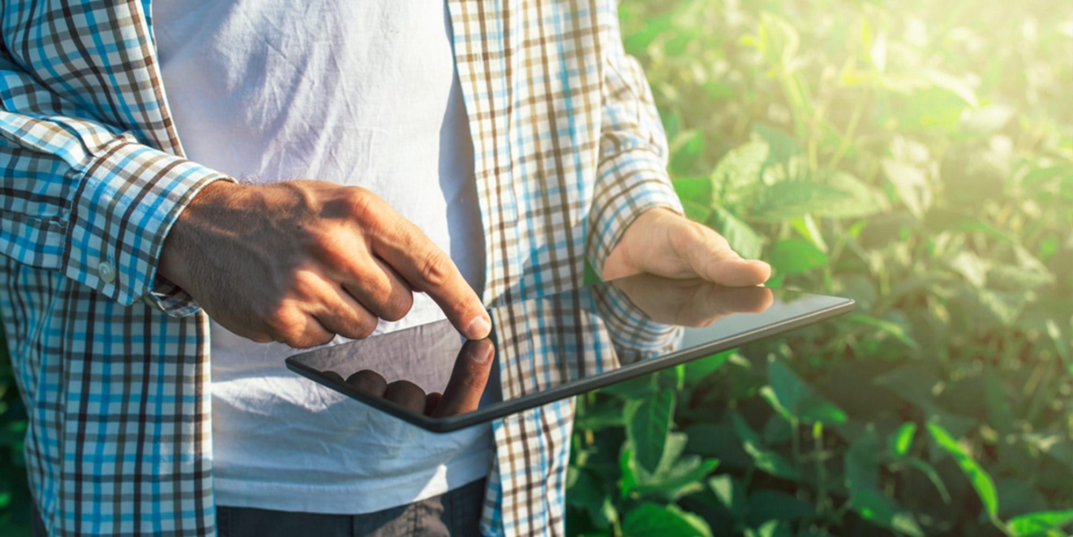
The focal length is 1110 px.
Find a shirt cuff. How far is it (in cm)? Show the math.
Location: (131, 221)
Endpoints: (116, 300), (146, 146)
Size in the image = √((146 - 116)² + (300 - 146)²) = 157 px
Physical size ≈ 8.6 cm
Depth = focal length · physical size / size in the image = 1110 · 8.6 / 157 = 60.8 cm
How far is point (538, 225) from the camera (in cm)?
79.2
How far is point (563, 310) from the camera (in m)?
0.724
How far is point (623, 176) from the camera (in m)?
0.797
